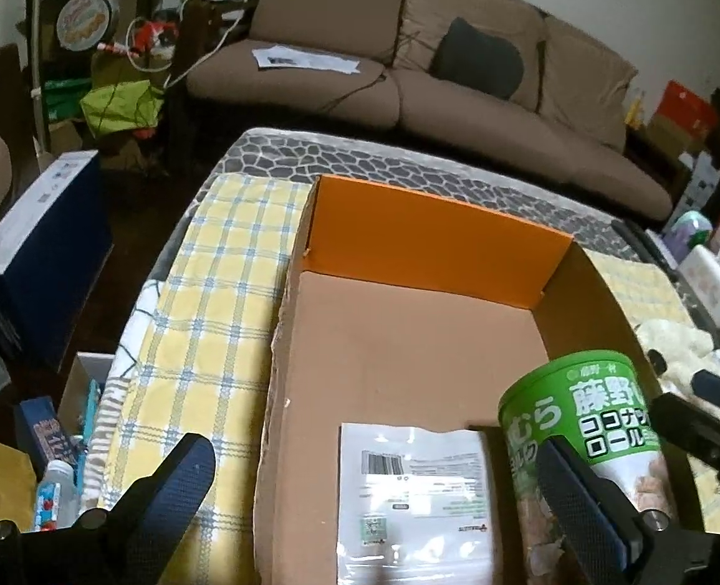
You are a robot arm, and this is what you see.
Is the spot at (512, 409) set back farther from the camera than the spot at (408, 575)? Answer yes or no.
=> Yes.
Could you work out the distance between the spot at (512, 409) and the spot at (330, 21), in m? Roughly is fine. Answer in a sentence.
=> My estimate is 1.51 meters.
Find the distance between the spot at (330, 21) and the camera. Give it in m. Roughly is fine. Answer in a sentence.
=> I'd say 1.21 meters.
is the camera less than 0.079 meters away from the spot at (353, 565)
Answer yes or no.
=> No.
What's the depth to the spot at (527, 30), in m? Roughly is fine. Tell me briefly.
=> Approximately 1.24 meters.
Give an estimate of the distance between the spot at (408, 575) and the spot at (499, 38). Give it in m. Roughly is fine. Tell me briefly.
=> About 1.60 meters.
